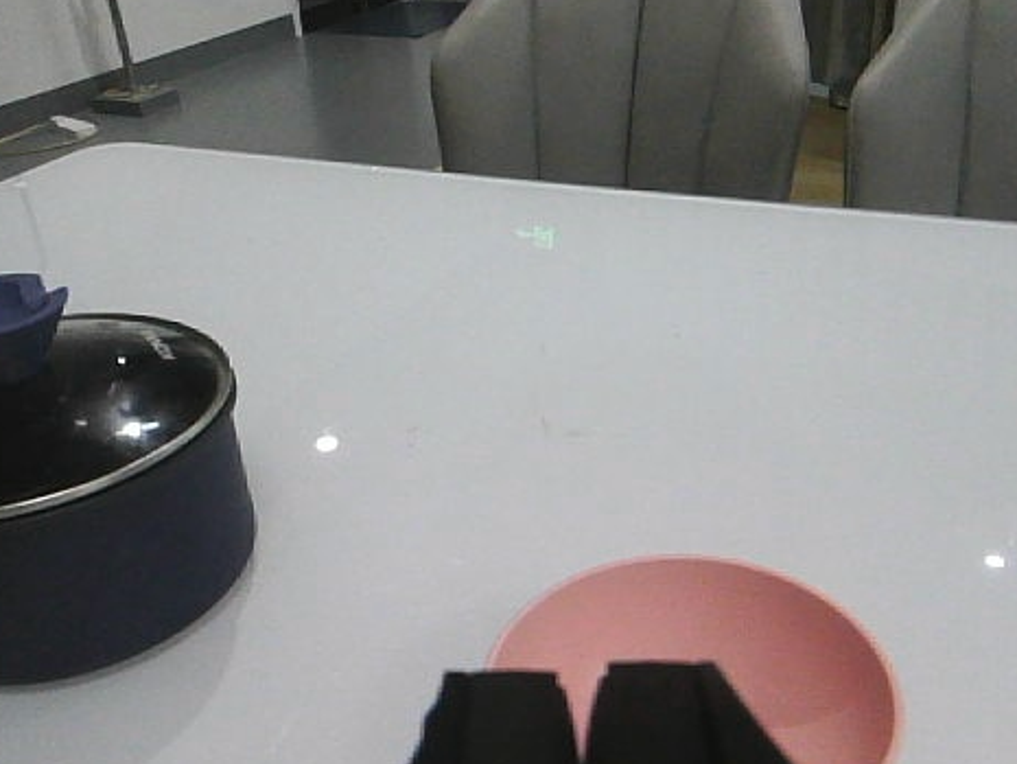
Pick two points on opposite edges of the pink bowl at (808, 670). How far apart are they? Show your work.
Real size ≈ 13.1 cm
Opposite edges: (524, 611), (902, 719)
Size in pixels = √((902 - 524)² + (719 - 611)²) = 393 px
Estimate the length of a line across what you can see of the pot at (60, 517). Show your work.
Real size ≈ 16.0 cm
Opposite edges: (59, 290), (59, 677)
Size in pixels = 677 - 290 = 387 px
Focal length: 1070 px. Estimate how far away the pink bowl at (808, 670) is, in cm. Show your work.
Depth = focal length · real size / size in pixels = 1070 · 13.1 / 393 = 35.7 cm
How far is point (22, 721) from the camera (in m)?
0.430
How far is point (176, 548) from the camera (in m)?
0.444
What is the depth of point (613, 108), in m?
1.394
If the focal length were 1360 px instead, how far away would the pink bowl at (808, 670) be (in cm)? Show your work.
Depth = focal length · real size / size in pixels = 1360 · 13.1 / 393 = 45.3 cm
